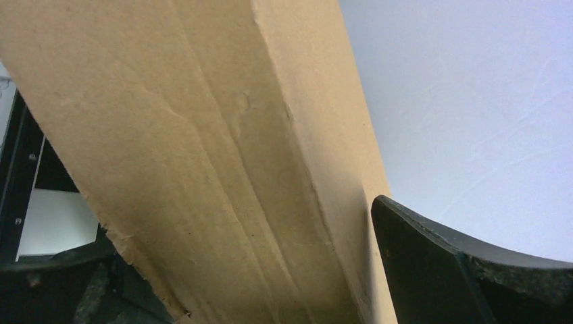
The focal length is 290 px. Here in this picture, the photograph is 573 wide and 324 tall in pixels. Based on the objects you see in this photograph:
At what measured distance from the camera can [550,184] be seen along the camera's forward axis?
0.30m

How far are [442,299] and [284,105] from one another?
68 millimetres

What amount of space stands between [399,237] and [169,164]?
8.6 cm

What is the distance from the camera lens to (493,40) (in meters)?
0.30

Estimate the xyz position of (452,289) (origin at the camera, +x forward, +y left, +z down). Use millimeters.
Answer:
(75, -42, 32)

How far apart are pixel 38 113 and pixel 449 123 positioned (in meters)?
0.37

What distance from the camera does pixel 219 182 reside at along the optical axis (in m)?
0.08

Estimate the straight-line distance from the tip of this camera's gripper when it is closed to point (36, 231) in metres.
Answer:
0.14

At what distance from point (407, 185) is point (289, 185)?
35.2cm

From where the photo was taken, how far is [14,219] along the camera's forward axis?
15.5 cm

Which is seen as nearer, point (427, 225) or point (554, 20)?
point (427, 225)

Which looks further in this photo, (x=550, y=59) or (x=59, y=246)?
(x=550, y=59)

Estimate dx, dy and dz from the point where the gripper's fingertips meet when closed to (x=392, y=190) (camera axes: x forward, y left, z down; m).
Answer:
(0.254, -0.143, 0.016)

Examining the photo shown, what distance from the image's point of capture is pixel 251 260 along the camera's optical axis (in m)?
0.08

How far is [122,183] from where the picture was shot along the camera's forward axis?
76 mm

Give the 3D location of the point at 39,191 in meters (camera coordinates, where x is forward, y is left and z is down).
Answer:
(0.164, 0.141, 0.015)

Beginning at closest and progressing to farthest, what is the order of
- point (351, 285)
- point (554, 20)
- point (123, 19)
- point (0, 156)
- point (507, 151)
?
point (123, 19)
point (351, 285)
point (0, 156)
point (554, 20)
point (507, 151)

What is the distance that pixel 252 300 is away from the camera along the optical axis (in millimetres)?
88

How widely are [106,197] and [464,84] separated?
1.179 feet

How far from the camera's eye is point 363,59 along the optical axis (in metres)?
0.38

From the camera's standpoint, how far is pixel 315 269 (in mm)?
84

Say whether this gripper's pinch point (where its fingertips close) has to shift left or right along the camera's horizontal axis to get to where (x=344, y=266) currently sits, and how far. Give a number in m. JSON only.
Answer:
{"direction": "right", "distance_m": 0.017}

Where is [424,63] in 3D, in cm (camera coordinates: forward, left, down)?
(33.9, -15.7, -11.9)

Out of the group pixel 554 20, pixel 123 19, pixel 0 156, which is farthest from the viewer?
pixel 554 20

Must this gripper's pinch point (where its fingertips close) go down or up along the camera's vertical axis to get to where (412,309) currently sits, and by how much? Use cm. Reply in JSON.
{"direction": "down", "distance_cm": 3.1}

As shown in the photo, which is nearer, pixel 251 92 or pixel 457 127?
pixel 251 92

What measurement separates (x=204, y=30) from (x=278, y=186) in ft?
0.13
